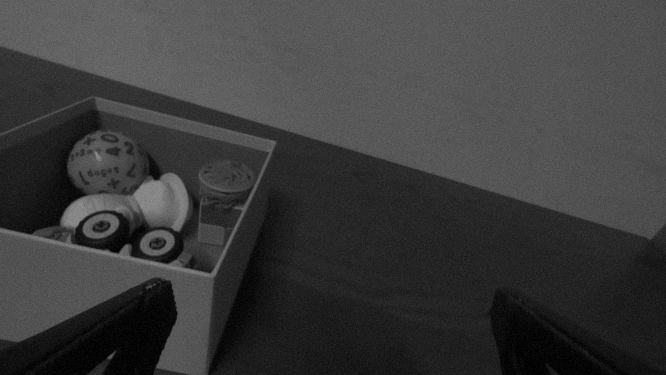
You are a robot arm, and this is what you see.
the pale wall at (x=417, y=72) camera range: 547 mm.
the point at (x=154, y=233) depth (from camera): 237 mm.
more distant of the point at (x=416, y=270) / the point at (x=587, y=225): The point at (x=587, y=225).
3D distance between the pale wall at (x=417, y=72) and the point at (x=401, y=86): 34 mm.
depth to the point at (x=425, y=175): 612 mm.
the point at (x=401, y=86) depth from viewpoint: 561 mm.
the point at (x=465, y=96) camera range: 555 mm.
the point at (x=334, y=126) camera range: 608 mm.
